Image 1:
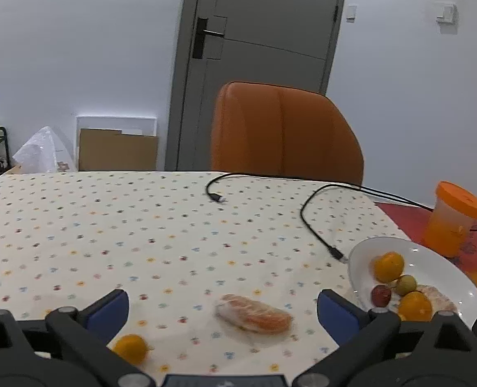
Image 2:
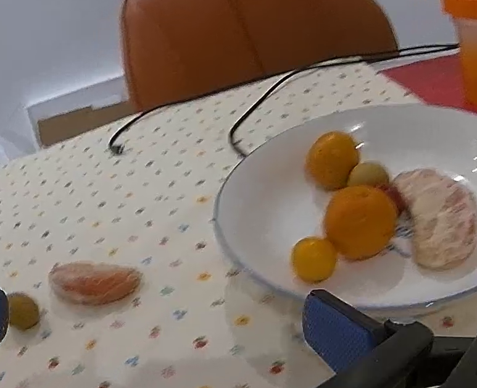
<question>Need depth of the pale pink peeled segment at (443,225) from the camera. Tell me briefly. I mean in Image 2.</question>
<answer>It's about 24 centimeters away.</answer>
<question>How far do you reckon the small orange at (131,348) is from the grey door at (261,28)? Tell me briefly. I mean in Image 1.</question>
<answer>About 167 centimeters, straight-line.</answer>
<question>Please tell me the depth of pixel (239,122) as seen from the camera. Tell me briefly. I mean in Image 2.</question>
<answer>I'd estimate 48 centimeters.</answer>
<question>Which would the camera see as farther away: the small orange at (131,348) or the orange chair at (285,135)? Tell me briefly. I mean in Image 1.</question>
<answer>That would be the orange chair.</answer>
